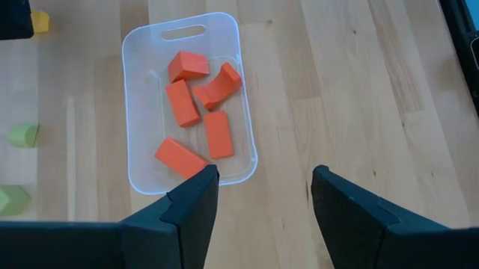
- Side of the block at (180, 159) with respect to the end effector: left or right?
= left
- Ignoring left-right and up-down, how far ahead of the fingers along the tool axis is the block at (180, 159)? Give it in inches. Just the number.
= 7.1
